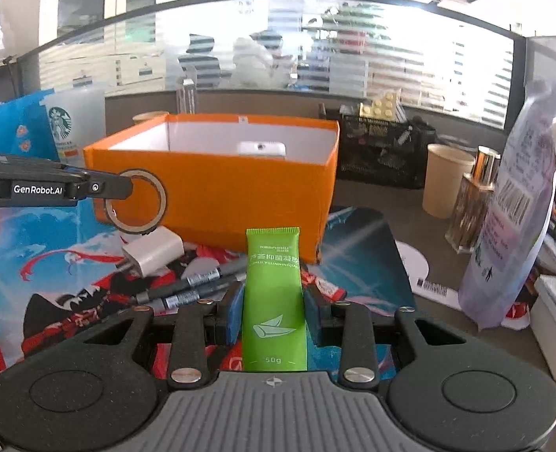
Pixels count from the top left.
In camera coordinates, the green tube seen at (275,293) has a depth of 12.4 cm.
From the lens, the black basket seen at (385,155) is about 46.6 cm away.
The gold-capped bottle seen at (476,199) lies at roughly 28.2 cm from the camera.
